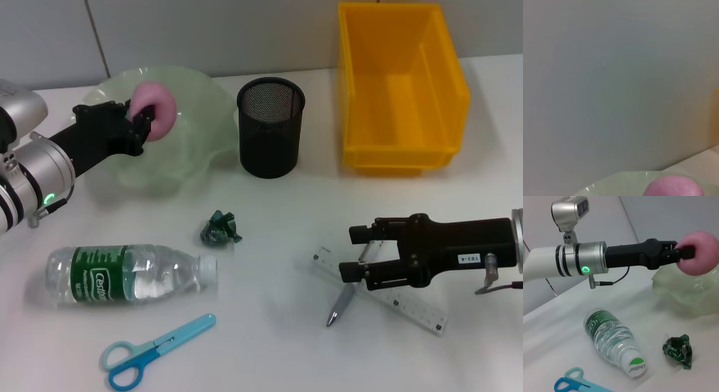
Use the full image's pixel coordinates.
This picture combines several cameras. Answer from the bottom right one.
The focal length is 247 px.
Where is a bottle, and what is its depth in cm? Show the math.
Position in the image: (612, 339)
Endpoints: (599, 354), (631, 333)
Apparent span = √((631 - 599)² + (354 - 333)²) = 38 px
Actual span ≈ 5.9 cm
Distance = focal length · actual span / apparent span = 247 · 5.9 / 38 = 38.4 cm
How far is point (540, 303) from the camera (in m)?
0.829
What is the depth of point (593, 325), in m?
0.414
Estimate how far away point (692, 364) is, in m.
0.326
